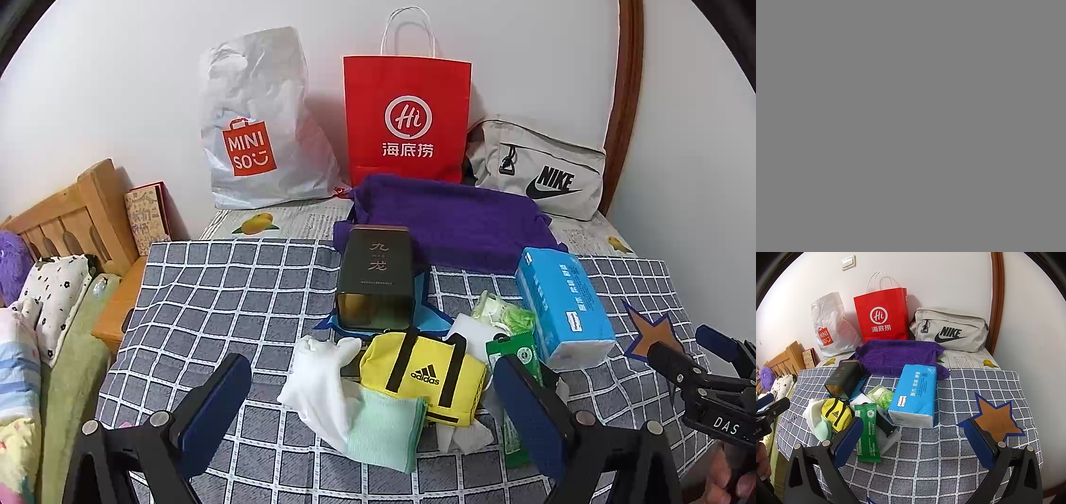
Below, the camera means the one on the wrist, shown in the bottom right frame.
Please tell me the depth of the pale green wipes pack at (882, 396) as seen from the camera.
approximately 0.298 metres
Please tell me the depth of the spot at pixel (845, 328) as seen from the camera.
approximately 0.458 metres
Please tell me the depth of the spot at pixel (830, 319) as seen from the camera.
approximately 0.381 metres
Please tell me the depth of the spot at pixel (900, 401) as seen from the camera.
approximately 0.235 metres
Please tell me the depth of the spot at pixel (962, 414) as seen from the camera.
approximately 0.264 metres
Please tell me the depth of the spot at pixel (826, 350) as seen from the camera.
approximately 0.493 metres
